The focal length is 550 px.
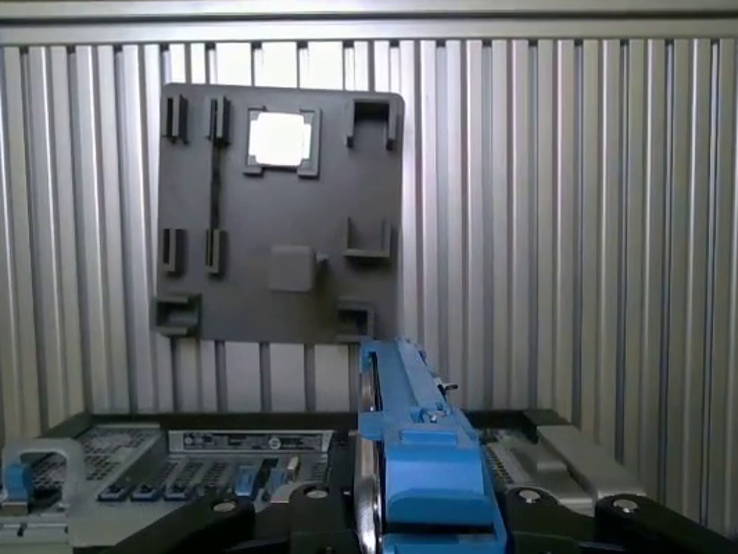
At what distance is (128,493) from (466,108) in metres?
0.39

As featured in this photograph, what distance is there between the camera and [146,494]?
1.076 feet

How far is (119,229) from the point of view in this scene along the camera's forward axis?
467mm

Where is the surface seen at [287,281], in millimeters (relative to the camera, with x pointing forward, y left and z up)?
(333, 49, -3)

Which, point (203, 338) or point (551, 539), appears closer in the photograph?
point (551, 539)

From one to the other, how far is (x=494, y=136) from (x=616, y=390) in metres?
0.25

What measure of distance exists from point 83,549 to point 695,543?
1.074 feet

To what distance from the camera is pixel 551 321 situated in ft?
1.58

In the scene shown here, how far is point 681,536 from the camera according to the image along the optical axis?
0.10 m

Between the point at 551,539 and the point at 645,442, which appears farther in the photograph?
the point at 645,442

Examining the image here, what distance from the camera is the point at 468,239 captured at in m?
0.48

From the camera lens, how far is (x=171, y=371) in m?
0.47

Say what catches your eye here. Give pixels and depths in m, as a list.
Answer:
- disk (422, 494): 0.106 m

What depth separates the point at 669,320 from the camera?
1.592 feet

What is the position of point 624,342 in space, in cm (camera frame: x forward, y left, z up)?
(48.4, -22.5, -5.8)

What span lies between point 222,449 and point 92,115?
305 mm

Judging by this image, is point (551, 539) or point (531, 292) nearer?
point (551, 539)

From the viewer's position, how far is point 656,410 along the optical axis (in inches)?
19.19
